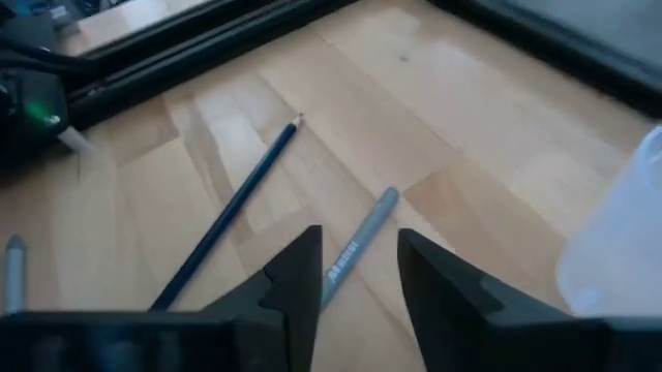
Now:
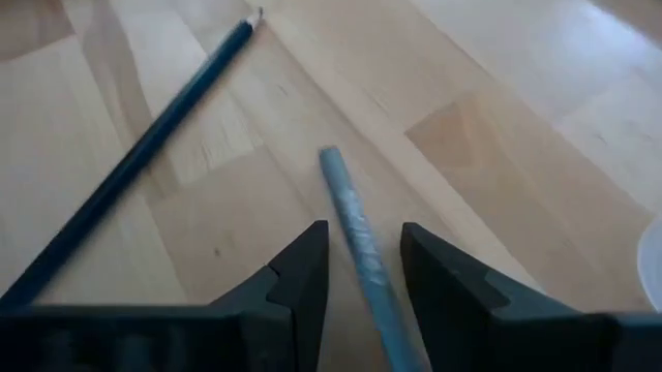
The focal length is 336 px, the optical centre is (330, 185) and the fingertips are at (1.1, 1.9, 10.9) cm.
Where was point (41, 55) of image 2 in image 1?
[160, 151]
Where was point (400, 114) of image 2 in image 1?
[398, 182]
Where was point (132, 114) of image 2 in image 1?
[220, 188]
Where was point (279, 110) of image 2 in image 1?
[316, 180]
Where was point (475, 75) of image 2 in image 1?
[448, 154]
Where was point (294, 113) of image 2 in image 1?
[326, 182]
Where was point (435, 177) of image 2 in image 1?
[424, 224]
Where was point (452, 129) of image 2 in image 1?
[433, 191]
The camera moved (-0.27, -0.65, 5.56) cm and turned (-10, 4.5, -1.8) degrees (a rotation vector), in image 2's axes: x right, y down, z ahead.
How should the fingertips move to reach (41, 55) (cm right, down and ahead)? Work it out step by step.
Match in image 1: (160, 151)
Lens distortion: small
Without the rotation = (160, 151) rotated by (10, -4.5, 1.8) degrees = (121, 81)
Disparity in x = 121 - 41 = 80 px
Pixels from centre = 121 - 330 = -209 px
Depth = (focal length * move right - pixels from centre * move ahead) / disparity = (336 * (-0.27) - (-209) * 5.56) / 80 = (-90.72 - (-1162.04)) / 80 = 1071.32 / 80 = 13.4 cm
Right of the camera = (x - centre x) * depth / focal length = (41 - 330) * 13.4 / 336 = -11.5 cm
Down from the camera = (y - centre y) * depth / focal length = (55 - 185) * 13.4 / 336 = -5.2 cm
Offset = (right, down, depth) - fingertips = (-11.5, -5.2, 13.4) - (1.1, 1.9, 10.9) = (-12.6, -7.1, 2.5) cm
Is that point where the fingertips would close? no
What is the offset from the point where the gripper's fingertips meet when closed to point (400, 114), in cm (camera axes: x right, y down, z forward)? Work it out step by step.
Match in image 1: (398, 182)
Lens distortion: small
Without the rotation = (398, 182) rotated by (10, -4.5, 1.8) degrees = (373, 125)
Disparity in x = 373 - 400 = -27 px
Pixels from centre = 373 - 330 = 43 px
Depth = (focal length * move right - pixels from centre * move ahead) / disparity = (336 * (-0.27) - 43 * 5.56) / (-27) = (-90.72 - 239.08) / (-27) = -329.8 / (-27) = 12.2 cm
Right of the camera = (x - centre x) * depth / focal length = (400 - 330) * 12.2 / 336 = 2.5 cm
Down from the camera = (y - centre y) * depth / focal length = (114 - 185) * 12.2 / 336 = -2.6 cm
Offset = (right, down, depth) - fingertips = (2.5, -2.6, 12.2) - (1.1, 1.9, 10.9) = (1.4, -4.5, 1.3) cm
Is that point where the fingertips would close? no
